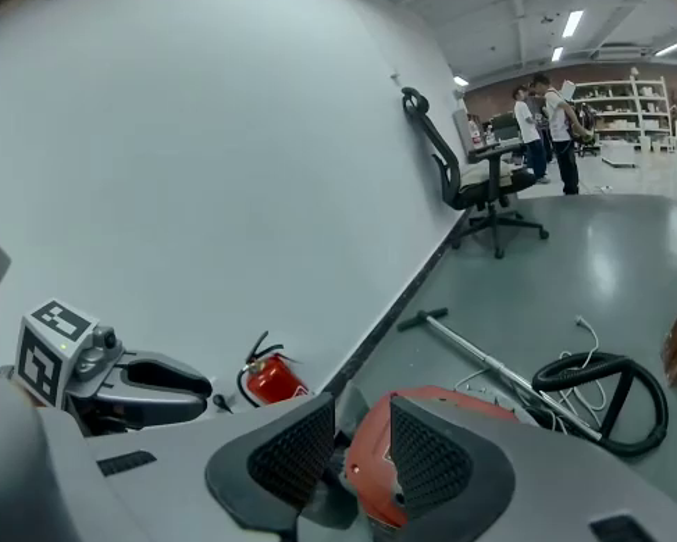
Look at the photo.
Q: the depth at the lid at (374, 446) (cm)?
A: The camera is 22.4 centimeters from the lid at (374, 446).
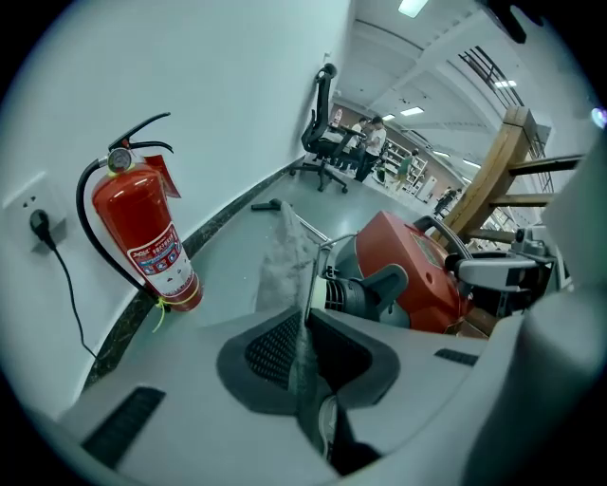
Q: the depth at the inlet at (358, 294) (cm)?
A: The camera is 12.6 centimeters from the inlet at (358, 294).
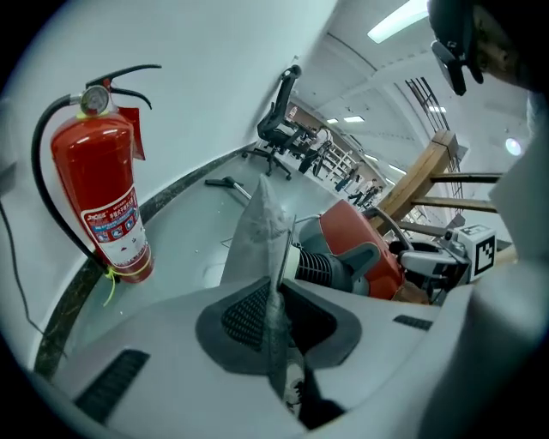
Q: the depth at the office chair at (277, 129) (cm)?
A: The camera is 114.1 centimeters from the office chair at (277, 129).
